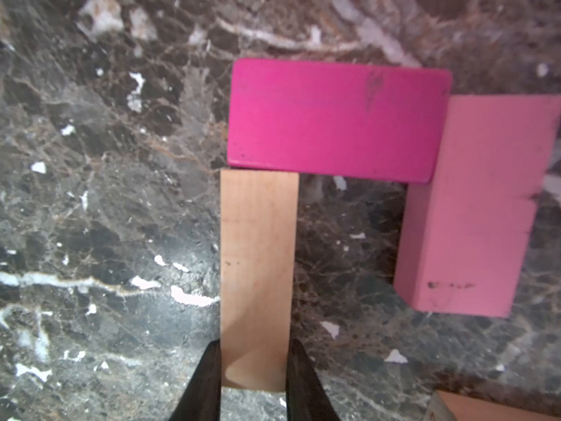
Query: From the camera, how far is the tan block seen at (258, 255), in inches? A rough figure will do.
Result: About 3 inches
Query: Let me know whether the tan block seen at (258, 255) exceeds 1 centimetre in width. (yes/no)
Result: Yes
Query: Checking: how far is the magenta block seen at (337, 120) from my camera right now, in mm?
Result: About 68 millimetres
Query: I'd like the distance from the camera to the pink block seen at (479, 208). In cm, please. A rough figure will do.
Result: About 7 centimetres
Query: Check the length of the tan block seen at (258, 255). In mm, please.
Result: About 73 millimetres
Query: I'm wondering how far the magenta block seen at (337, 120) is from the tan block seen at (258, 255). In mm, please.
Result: About 45 millimetres
